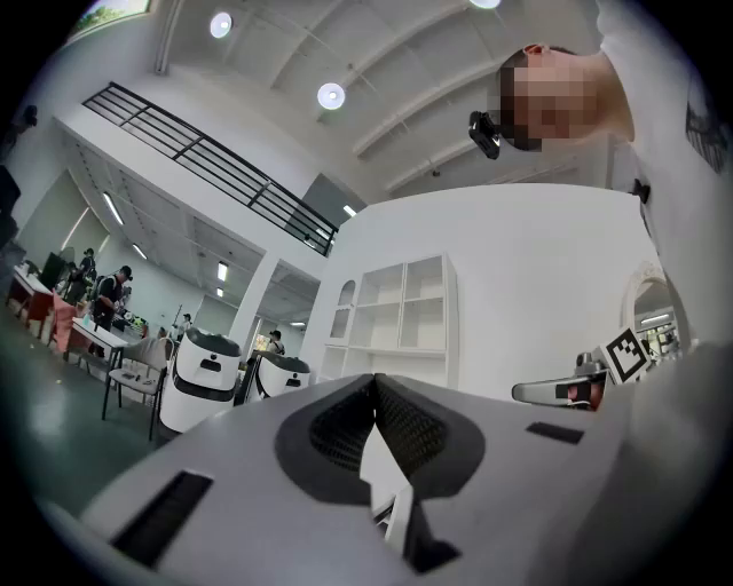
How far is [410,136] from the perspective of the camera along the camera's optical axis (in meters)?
3.25

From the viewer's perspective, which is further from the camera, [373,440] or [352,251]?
[352,251]

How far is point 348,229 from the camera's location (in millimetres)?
2887

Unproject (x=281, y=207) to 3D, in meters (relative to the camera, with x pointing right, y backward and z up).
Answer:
(-1.490, -2.541, 1.384)

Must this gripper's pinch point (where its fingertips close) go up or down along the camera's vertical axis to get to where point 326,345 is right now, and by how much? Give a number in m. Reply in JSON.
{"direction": "down", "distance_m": 0.395}

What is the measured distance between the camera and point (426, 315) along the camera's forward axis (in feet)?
3.97

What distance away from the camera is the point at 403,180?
423.4 cm

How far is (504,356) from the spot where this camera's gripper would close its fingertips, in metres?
1.05

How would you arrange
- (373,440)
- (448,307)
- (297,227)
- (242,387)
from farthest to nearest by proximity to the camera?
(297,227), (242,387), (373,440), (448,307)

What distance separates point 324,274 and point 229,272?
2.54 m

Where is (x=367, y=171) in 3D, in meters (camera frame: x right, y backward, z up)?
(-0.101, -4.251, 3.323)

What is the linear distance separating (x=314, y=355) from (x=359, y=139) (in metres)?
4.92

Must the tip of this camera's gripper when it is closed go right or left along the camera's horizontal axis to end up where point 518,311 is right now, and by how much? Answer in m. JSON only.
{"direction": "right", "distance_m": 0.857}

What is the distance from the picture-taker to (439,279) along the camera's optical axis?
4.166 ft

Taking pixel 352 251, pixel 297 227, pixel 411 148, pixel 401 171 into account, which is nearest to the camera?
pixel 352 251

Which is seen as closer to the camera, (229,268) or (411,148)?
(229,268)

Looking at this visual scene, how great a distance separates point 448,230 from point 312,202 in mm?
3936

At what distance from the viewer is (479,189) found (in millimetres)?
1366

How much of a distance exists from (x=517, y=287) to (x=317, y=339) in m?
2.10

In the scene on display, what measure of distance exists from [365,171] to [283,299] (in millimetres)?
4195

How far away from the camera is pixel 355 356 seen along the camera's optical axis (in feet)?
4.10

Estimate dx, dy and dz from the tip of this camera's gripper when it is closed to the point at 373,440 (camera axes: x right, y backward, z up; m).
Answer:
(0.016, -0.930, -1.048)

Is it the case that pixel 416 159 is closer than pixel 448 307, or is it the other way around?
pixel 448 307

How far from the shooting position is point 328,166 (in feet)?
10.81

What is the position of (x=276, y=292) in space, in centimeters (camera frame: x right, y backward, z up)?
(-239.1, -408.9, -4.8)

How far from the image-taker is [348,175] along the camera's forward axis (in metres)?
3.71

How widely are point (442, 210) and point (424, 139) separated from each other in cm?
328.8
